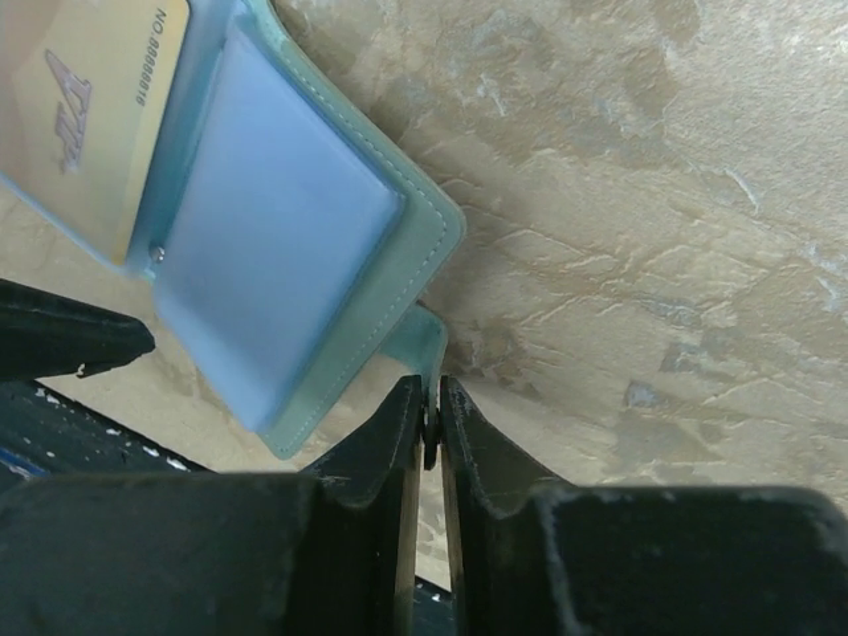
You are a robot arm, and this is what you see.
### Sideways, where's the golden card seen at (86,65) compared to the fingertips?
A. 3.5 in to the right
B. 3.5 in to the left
B. 3.5 in to the left

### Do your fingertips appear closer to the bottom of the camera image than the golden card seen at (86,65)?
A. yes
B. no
A. yes

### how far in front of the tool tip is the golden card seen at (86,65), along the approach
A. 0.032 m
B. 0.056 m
B. 0.056 m

